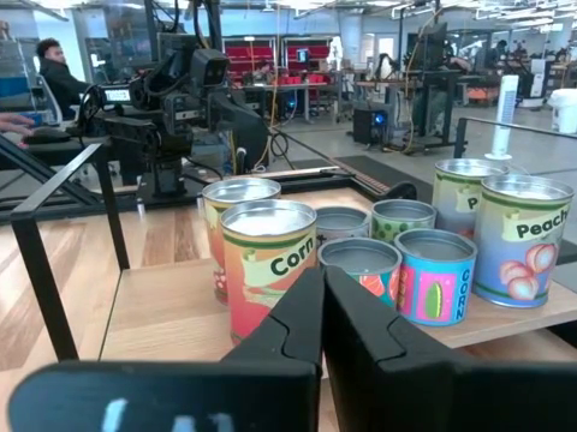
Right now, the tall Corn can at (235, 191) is 9.7 in from the gripper tips.
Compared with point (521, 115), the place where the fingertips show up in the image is lower.
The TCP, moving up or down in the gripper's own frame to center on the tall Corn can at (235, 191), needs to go 1.7 in down.
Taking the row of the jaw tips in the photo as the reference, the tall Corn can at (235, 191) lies above it.
